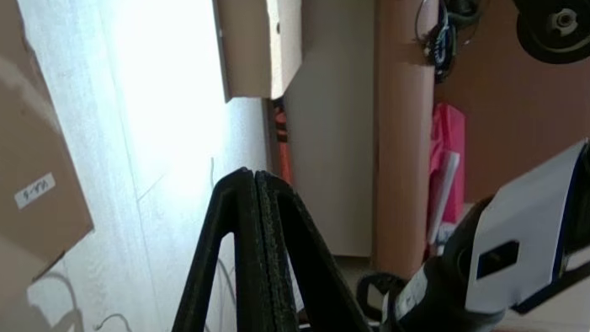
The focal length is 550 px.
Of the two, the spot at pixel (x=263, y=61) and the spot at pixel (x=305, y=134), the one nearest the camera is the spot at pixel (x=263, y=61).
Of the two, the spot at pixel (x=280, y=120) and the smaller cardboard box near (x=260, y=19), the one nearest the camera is the smaller cardboard box near (x=260, y=19).
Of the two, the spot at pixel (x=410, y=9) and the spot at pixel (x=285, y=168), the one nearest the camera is the spot at pixel (x=410, y=9).
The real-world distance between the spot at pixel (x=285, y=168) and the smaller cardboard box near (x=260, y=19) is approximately 0.55 m.
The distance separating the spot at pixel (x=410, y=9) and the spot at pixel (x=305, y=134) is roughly 0.39 m.
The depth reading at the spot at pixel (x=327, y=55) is 1.39 m.
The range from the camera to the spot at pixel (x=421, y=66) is 1.34 m.
